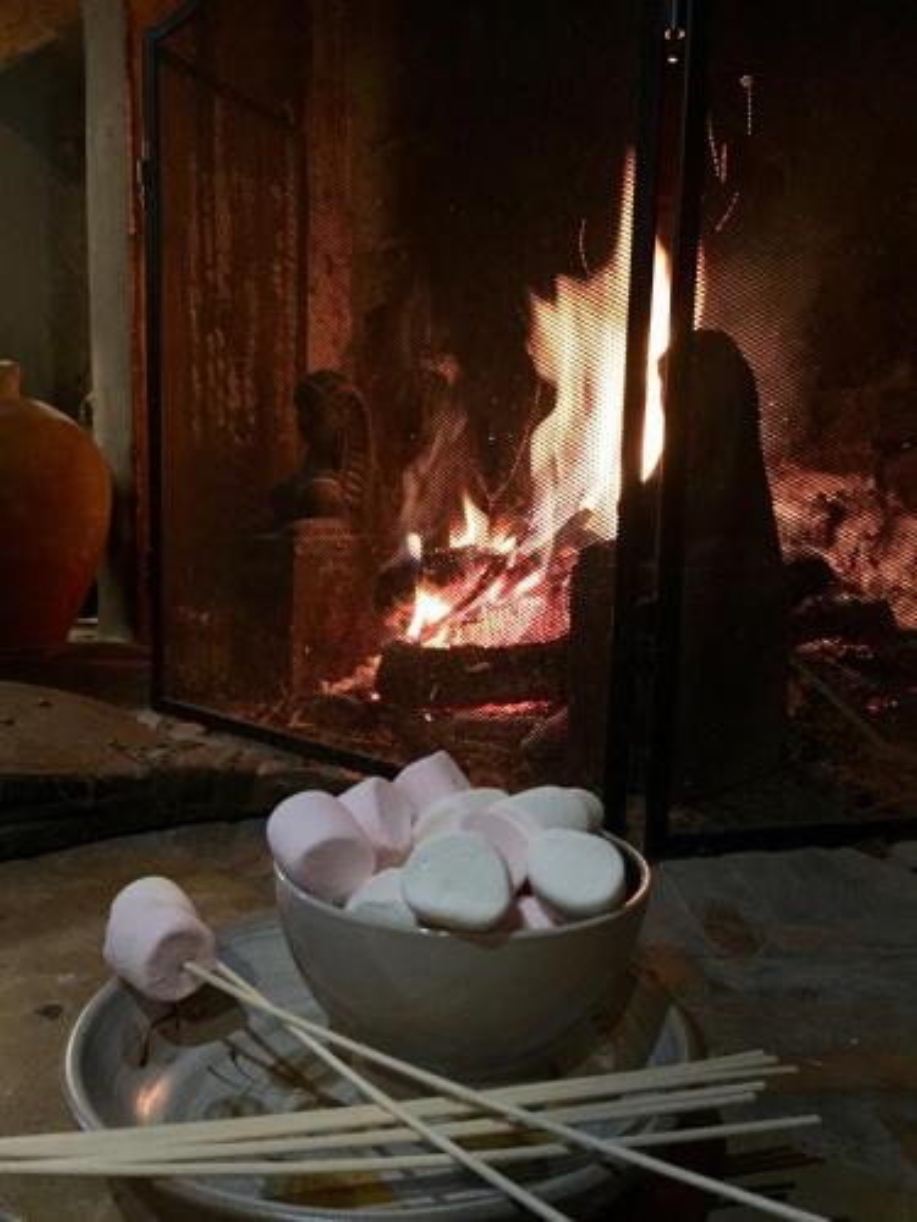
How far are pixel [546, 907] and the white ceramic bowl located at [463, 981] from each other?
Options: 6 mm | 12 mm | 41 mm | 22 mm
41 mm

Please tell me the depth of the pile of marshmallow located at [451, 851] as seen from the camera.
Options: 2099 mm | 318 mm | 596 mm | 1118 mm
596 mm

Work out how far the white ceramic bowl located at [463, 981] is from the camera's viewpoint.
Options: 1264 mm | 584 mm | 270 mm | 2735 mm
584 mm

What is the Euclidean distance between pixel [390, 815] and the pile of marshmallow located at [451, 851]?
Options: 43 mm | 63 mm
63 mm

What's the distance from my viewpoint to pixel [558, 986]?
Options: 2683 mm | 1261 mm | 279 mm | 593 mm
593 mm

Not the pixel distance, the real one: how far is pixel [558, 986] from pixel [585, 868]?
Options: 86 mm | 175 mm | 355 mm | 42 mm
42 mm

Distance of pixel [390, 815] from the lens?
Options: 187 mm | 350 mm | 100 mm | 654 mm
654 mm

